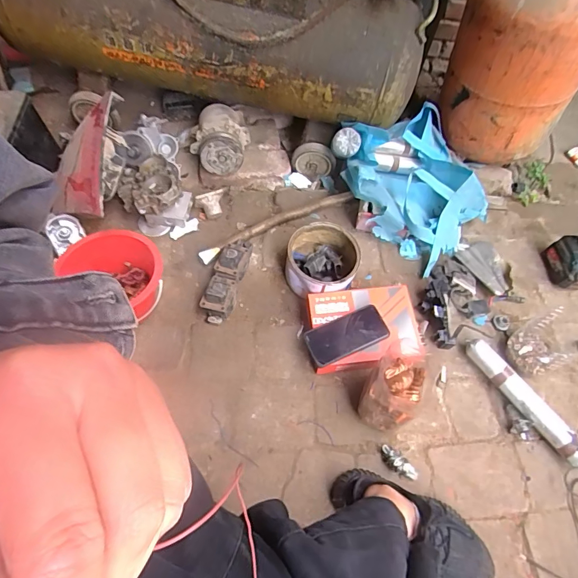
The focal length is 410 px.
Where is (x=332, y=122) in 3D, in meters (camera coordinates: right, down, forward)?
(0.105, -0.400, 0.945)

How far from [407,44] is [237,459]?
87.6 centimetres

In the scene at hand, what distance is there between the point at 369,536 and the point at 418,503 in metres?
0.27

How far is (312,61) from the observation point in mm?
808

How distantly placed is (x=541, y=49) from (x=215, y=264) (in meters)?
0.81

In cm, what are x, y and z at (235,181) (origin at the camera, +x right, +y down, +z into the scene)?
(-13.1, -27.0, 100.1)

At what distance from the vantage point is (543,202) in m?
1.08

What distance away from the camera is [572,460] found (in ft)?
2.35

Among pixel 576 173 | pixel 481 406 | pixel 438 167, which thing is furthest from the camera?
pixel 576 173

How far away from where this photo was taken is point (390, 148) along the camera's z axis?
1.00 m

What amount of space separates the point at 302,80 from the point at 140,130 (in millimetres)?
384

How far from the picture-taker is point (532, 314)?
894 millimetres

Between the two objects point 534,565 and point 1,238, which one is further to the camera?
point 534,565

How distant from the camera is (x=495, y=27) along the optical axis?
81.8 centimetres

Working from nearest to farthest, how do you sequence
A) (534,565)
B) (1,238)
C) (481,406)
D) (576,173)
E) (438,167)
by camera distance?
(1,238)
(534,565)
(481,406)
(438,167)
(576,173)

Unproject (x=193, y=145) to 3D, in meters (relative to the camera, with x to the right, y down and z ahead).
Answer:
(-0.226, -0.344, 0.957)

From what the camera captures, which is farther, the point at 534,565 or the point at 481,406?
the point at 481,406

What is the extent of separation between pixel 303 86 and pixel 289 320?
0.50 m

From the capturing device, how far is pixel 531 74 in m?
0.83

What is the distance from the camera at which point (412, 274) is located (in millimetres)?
937

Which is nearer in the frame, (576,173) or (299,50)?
(299,50)

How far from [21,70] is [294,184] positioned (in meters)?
0.80

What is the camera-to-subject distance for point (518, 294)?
2.985 ft
